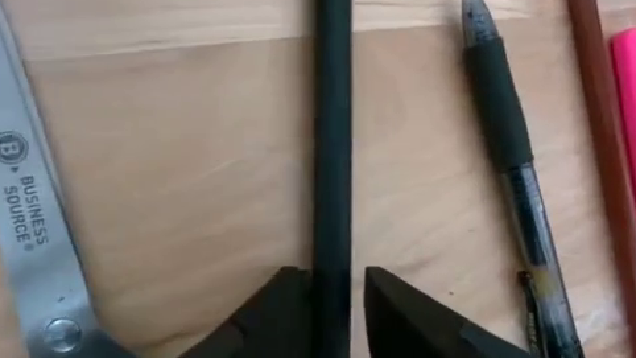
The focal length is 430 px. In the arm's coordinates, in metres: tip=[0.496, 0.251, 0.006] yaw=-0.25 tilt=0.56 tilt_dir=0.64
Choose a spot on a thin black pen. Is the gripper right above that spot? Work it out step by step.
Thin black pen: at (331, 168)
Spot straight below the gripper: (329, 281)
Offset right in the image ≈ -0.008 m
Offset up in the image ≈ 0.026 m
Image right, in the arm's axes = (cos(yaw), sin(yaw)) = (cos(-0.25), sin(-0.25)) = (0.969, -0.247)
Image up, in the arm's axes = (-sin(yaw), cos(yaw)) = (0.247, 0.969)
Move = offset right * image right + offset up * image up = -0.008 * (0.969, -0.247) + 0.026 * (0.247, 0.969) = (-0.001, 0.027) m
Target = tip + move = (0.496, 0.251) + (-0.001, 0.027) = (0.495, 0.278) m
Distance to move = sqrt((-0.001)^2 + 0.027^2) = 0.027 m
Lined up (within 0.02 m)? 0.027 >= 0.02, so no
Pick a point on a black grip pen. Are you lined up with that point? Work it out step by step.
Black grip pen: at (513, 168)
Spot straight below the gripper: (329, 281)
Offset right in the image ≈ 0.045 m
Offset up in the image ≈ 0.029 m
Image right, in the arm's axes = (cos(yaw), sin(yaw)) = (cos(-0.25), sin(-0.25)) = (0.969, -0.247)
Image up, in the arm's axes = (-sin(yaw), cos(yaw)) = (0.247, 0.969)
Move = offset right * image right + offset up * image up = 0.045 * (0.969, -0.247) + 0.029 * (0.247, 0.969) = (0.051, 0.017) m
Target = tip + move = (0.496, 0.251) + (0.051, 0.017) = (0.547, 0.268) m
Distance to move = sqrt(0.051^2 + 0.017^2) = 0.054 m
Lined up (within 0.02 m)? 0.054 >= 0.02, so no
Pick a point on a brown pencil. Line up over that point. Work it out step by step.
Brown pencil: at (601, 142)
Spot straight below the gripper: (329, 281)
Offset right in the image ≈ 0.082 m
Offset up in the image ≈ 0.039 m
Image right, in the arm's axes = (cos(yaw), sin(yaw)) = (cos(-0.25), sin(-0.25)) = (0.969, -0.247)
Image up, in the arm's axes = (-sin(yaw), cos(yaw)) = (0.247, 0.969)
Move = offset right * image right + offset up * image up = 0.082 * (0.969, -0.247) + 0.039 * (0.247, 0.969) = (0.089, 0.018) m
Target = tip + move = (0.496, 0.251) + (0.089, 0.018) = (0.585, 0.269) m
Distance to move = sqrt(0.089^2 + 0.018^2) = 0.091 m
Lined up to begin with (within 0.02 m)? 0.091 >= 0.02, so no
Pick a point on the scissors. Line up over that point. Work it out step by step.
Scissors: at (15, 208)
Spot straight below the gripper: (329, 281)
Offset right in the image ≈ -0.067 m
Offset up in the image ≈ 0.015 m
Image right, in the arm's axes = (cos(yaw), sin(yaw)) = (cos(-0.25), sin(-0.25)) = (0.969, -0.247)
Image up, in the arm's axes = (-sin(yaw), cos(yaw)) = (0.247, 0.969)
Move = offset right * image right + offset up * image up = -0.067 * (0.969, -0.247) + 0.015 * (0.247, 0.969) = (-0.061, 0.031) m
Target = tip + move = (0.496, 0.251) + (-0.061, 0.031) = (0.435, 0.282) m
Distance to move = sqrt((-0.061)^2 + 0.031^2) = 0.068 m
Lined up to begin with (within 0.02 m)? 0.068 >= 0.02, so no
